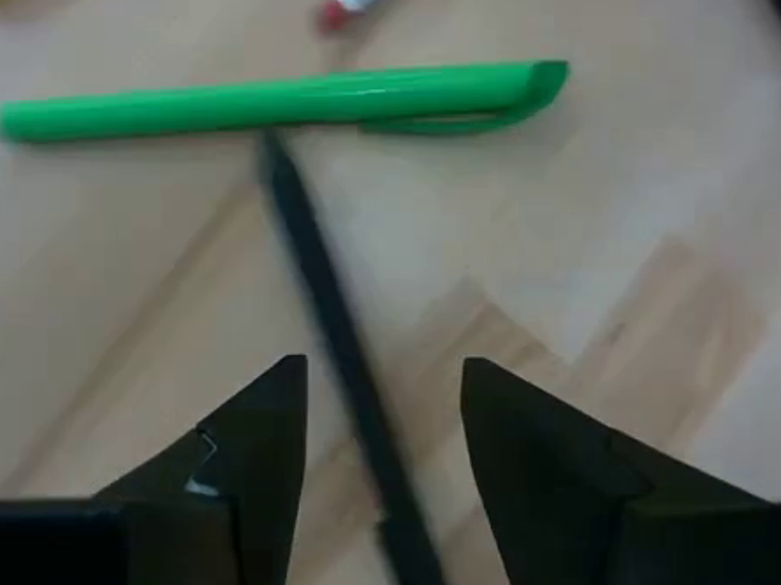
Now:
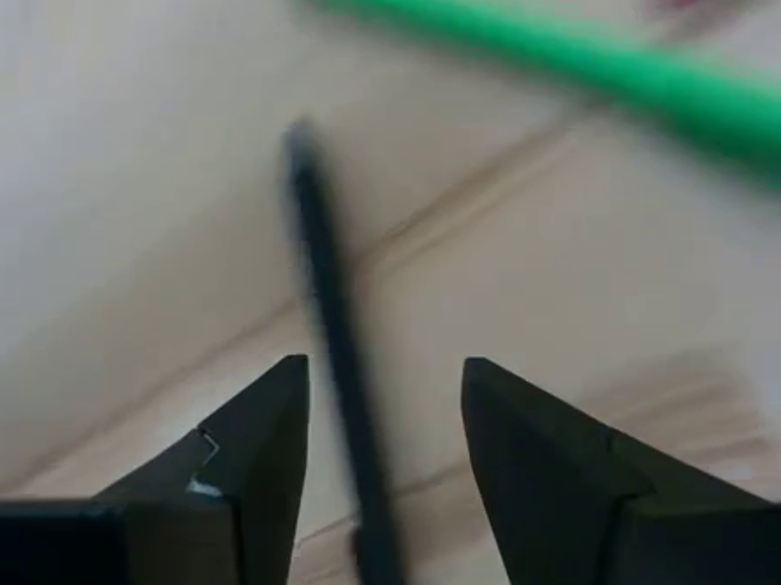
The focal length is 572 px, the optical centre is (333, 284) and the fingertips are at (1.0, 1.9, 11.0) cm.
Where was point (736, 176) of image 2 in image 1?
[426, 142]
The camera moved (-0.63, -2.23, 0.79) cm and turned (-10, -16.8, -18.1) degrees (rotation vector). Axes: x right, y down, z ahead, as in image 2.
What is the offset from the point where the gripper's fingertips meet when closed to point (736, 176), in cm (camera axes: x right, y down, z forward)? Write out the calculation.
In image 1: (426, 142)
Lens distortion: small
With the camera's turn undone = (426, 142) rotated by (10, 16.8, 18.1) degrees = (688, 81)
Parallax in y = 81 - 176 = -95 px
Pixels from centre = 81 - 284 = -203 px
Depth = (focal length · move down - pixels from centre · move ahead) / parallax = (572 · (-2.23) - (-203) · 0.79) / (-95) = (-1275.56 - (-160.37)) / (-95) = -1115.19 / (-95) = 11.7 cm
Right of the camera = (x - centre x) · depth / focal length = (736 - 333) · 11.7 / 572 = 8.2 cm
Down from the camera = (y - centre y) · depth / focal length = (176 - 284) · 11.7 / 572 = -2.2 cm
From the fingertips = (right, down, depth) - fingertips = (8.2, -2.2, 11.7) - (1.0, 1.9, 11.0) = (7.2, -4.1, 0.7) cm
Between the fingers? no
